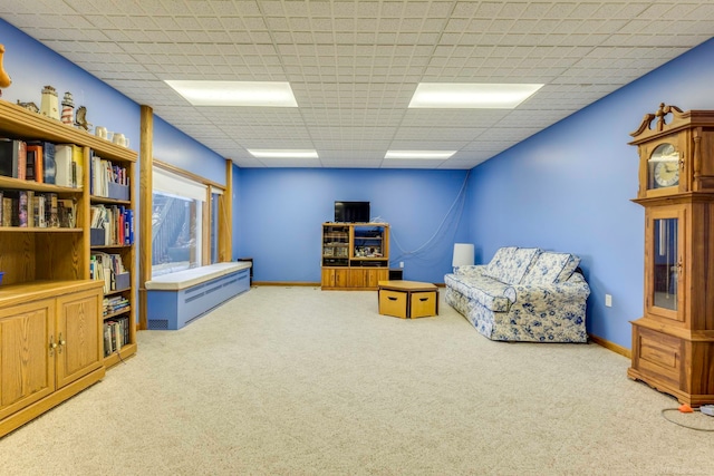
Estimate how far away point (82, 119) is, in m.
2.93
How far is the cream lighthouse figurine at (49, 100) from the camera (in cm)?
251.6
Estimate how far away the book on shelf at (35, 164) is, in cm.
239.6
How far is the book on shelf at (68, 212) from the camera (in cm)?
272.3
